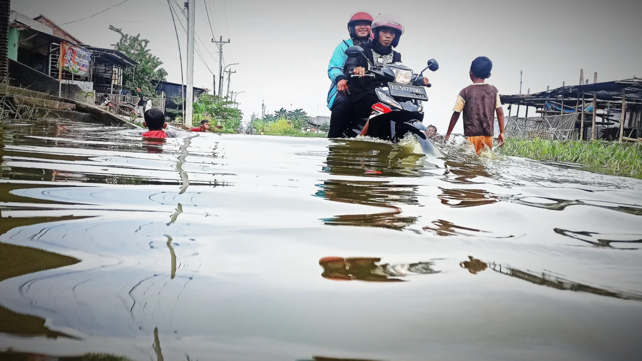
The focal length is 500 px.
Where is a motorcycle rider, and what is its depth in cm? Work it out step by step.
Location: (339, 77)
Edge pixels: (330, 137), (359, 12)
Size in the image = √((359 − 330)² + (137 − 12)²) = 128 px
Physical size ≈ 103.2 cm
Distance = focal length × physical size ÷ size in the image = 500 × 103.2 ÷ 128 = 403.1 cm
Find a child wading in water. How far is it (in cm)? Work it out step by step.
Location: (479, 108)
Edge pixels: (478, 154), (480, 56)
Size in the image = √((480 − 478)² + (154 − 56)²) = 98 px
Physical size ≈ 70.3 cm
Distance = focal length × physical size ÷ size in the image = 500 × 70.3 ÷ 98 = 358.7 cm
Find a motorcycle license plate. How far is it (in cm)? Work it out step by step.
Location: (407, 91)
Edge pixels: (388, 87), (427, 96)
Size in the image = √((427 − 388)² + (96 − 87)²) = 40 px
Physical size ≈ 26.4 cm
Distance = focal length × physical size ÷ size in the image = 500 × 26.4 ÷ 40 = 330.0 cm
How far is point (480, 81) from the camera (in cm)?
363.4
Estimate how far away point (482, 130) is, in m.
3.65
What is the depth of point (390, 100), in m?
3.17
